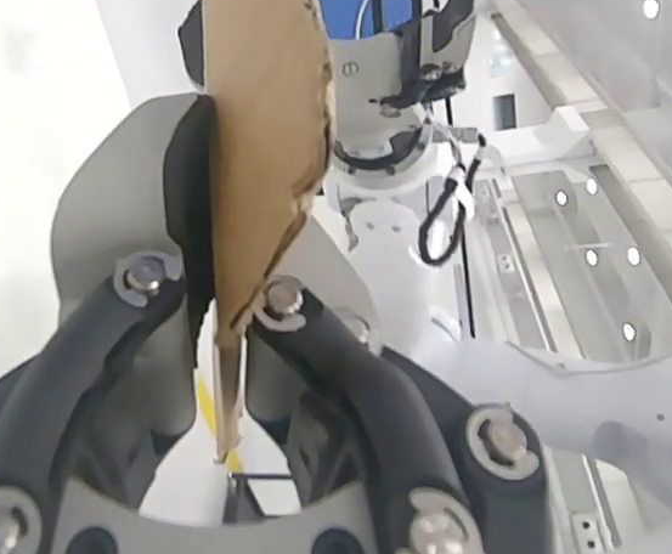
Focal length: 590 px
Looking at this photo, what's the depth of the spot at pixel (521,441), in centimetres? The camera is 8.3 cm from the spot at pixel (521,441).
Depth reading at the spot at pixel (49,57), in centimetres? Roughly 48.1 cm.
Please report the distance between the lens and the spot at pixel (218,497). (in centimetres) 245.2 cm or so.
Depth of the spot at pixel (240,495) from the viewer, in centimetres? Approximately 262.6 cm.
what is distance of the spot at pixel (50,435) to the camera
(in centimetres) The depth is 6.9 cm.
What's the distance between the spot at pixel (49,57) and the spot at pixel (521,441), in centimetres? Looks like 53.8 cm.
